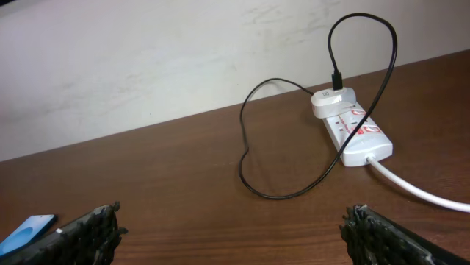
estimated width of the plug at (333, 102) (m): 0.05
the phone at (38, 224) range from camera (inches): 16
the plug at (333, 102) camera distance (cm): 39
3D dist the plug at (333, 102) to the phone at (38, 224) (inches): 21
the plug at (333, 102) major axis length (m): 0.07
